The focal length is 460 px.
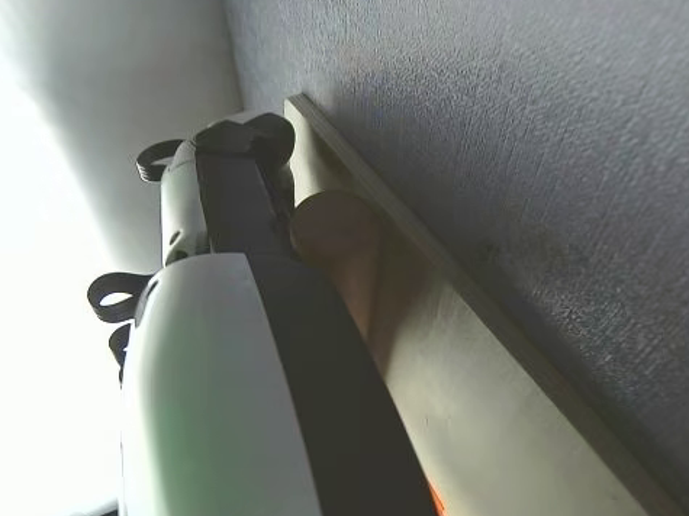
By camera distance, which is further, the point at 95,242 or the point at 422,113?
the point at 95,242

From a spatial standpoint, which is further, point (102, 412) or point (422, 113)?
point (102, 412)

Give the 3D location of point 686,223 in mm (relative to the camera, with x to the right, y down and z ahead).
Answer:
(50, -5, 68)

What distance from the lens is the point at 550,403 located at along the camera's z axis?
99mm

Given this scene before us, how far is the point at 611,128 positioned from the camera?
0.075 metres

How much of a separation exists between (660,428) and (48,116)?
11.27 inches

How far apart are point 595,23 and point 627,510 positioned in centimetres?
8.9

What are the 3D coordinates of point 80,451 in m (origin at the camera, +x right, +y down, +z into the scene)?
(-0.257, 0.186, 0.409)

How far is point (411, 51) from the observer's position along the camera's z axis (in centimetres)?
11.6

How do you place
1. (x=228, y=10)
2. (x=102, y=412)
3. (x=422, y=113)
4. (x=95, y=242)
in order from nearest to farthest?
(x=422, y=113) → (x=228, y=10) → (x=95, y=242) → (x=102, y=412)

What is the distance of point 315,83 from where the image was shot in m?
0.172

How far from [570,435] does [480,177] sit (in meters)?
0.061

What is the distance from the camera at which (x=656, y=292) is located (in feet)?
0.247

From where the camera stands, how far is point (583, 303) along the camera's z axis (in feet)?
0.296

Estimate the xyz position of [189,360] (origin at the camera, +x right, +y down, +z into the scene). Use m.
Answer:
(-0.022, 0.014, 0.062)

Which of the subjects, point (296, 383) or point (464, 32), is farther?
point (464, 32)

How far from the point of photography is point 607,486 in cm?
9.0

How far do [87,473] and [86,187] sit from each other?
1.080 ft

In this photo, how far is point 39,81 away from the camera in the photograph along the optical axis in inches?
9.11

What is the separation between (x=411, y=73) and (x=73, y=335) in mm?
320

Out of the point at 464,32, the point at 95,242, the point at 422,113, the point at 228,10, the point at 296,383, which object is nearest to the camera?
the point at 296,383

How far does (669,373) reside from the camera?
0.252 feet

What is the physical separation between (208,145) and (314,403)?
9.0 centimetres
